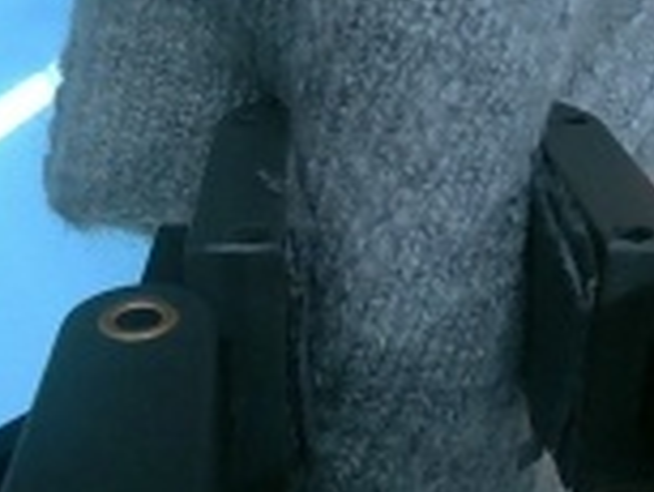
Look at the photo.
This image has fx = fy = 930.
what is the distance from camera to the surface at (639,87) minus the distance to the surface at (309,224)
2.2 cm
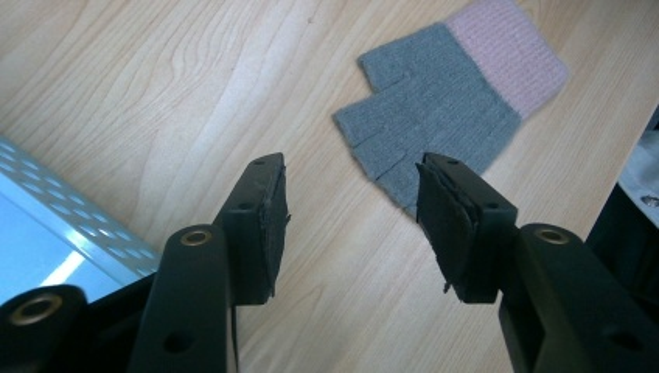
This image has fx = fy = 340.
what is the distance from camera to the surface at (111,142) minus the distance to the surface at (199,258)
12.8 cm
